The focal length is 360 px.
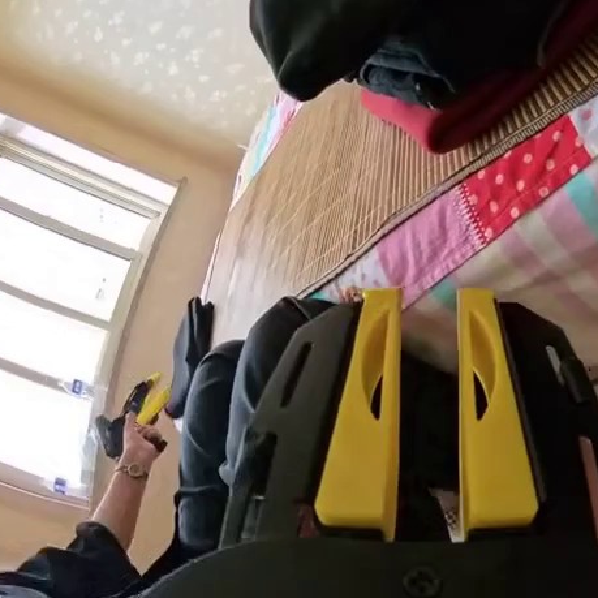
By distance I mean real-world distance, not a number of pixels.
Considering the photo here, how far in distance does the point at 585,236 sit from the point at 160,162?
2.442 m

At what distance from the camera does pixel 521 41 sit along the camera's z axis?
190 mm

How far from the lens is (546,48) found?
0.192m

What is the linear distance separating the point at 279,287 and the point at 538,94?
1.525 ft

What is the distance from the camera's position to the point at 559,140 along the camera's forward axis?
195 millimetres

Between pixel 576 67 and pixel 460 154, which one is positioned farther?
pixel 460 154

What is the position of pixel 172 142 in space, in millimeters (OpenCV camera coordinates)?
(-875, -988, 2280)

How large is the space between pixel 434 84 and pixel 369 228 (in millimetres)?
168

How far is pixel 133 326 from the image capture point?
1811 millimetres

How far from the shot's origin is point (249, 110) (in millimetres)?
1998

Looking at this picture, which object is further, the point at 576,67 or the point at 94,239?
the point at 94,239

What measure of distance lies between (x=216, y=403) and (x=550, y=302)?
16.12 inches

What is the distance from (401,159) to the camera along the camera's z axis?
0.377m

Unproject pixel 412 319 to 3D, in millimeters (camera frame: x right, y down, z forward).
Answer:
(115, 21, 359)

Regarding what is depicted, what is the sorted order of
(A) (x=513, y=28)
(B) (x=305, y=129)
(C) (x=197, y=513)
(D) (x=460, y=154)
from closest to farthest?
1. (A) (x=513, y=28)
2. (D) (x=460, y=154)
3. (C) (x=197, y=513)
4. (B) (x=305, y=129)

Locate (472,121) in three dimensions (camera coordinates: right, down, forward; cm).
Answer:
(13.6, -15.2, 26.0)

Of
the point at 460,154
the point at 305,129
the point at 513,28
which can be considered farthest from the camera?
the point at 305,129

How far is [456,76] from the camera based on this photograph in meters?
0.214

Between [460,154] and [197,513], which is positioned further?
[197,513]

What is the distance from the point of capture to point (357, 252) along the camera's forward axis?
385 millimetres

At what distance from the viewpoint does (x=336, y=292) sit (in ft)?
1.378

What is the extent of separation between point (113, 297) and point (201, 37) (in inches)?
56.79

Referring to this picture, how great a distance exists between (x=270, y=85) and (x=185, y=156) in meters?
0.766
